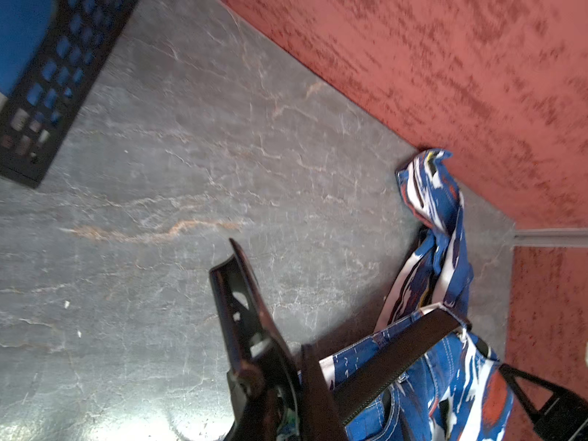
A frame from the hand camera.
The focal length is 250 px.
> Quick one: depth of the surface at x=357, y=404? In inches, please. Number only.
10.9
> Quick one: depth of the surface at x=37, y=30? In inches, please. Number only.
7.0
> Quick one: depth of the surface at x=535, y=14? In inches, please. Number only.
10.1
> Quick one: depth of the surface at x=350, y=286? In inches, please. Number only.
15.7
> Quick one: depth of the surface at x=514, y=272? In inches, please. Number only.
28.0
